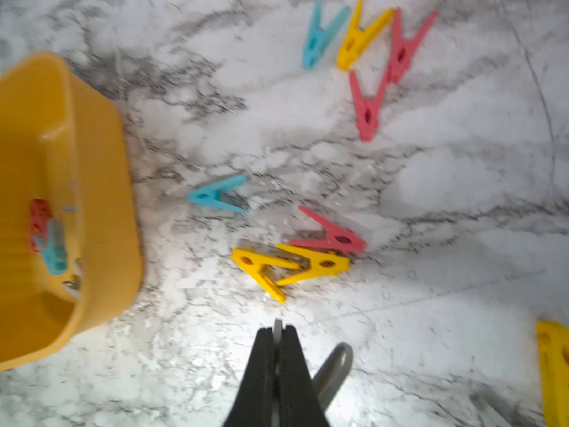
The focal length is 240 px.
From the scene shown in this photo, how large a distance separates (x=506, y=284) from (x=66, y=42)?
0.515 meters

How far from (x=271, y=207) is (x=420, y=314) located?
0.430 ft

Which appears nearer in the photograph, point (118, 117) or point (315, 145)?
point (315, 145)

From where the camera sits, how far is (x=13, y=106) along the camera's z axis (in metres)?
0.237

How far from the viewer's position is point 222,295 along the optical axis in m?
0.206

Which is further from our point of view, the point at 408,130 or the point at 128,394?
the point at 128,394

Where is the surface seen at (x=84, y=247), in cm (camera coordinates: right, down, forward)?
(-14.4, 2.2, 16.6)

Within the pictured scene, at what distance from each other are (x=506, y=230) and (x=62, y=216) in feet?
1.338

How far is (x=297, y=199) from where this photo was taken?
0.656ft

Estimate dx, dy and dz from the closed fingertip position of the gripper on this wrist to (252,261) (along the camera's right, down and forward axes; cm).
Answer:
(-2.3, -1.3, 9.4)

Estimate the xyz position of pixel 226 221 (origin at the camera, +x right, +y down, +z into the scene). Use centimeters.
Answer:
(-5.3, 0.6, 21.3)

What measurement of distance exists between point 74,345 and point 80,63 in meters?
0.307

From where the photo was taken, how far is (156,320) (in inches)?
8.61

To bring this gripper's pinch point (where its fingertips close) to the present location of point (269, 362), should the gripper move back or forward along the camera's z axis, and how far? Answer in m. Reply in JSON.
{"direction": "back", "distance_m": 0.021}

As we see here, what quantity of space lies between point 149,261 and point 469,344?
0.859 feet

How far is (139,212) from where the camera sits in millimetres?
237

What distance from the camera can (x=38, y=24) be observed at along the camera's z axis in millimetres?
314

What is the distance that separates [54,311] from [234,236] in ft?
0.718

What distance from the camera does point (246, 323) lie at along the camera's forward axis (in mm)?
198

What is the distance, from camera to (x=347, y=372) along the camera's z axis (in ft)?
0.353

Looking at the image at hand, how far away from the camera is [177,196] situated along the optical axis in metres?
0.228

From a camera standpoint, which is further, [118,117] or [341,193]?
[118,117]

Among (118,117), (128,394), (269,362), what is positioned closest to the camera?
(269,362)

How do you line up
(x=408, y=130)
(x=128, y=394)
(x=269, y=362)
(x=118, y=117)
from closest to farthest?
(x=269, y=362)
(x=408, y=130)
(x=128, y=394)
(x=118, y=117)

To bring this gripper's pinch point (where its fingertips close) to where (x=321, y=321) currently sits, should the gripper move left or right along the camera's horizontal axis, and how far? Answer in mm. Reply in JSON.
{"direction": "right", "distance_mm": 31}

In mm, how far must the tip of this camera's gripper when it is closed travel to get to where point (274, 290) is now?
88

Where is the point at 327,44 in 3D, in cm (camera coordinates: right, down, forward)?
(3.8, -13.9, 20.9)
